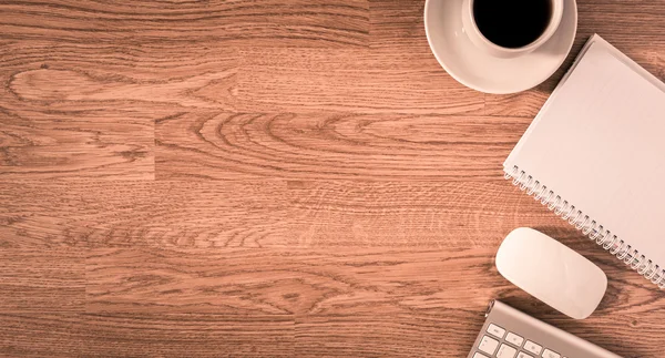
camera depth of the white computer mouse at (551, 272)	93.1 cm.
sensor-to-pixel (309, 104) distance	94.8 cm.
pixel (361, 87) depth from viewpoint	94.5 cm.
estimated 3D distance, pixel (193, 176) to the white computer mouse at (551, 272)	36.6 cm.
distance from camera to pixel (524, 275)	93.4 cm.
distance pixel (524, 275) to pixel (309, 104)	26.9 cm.
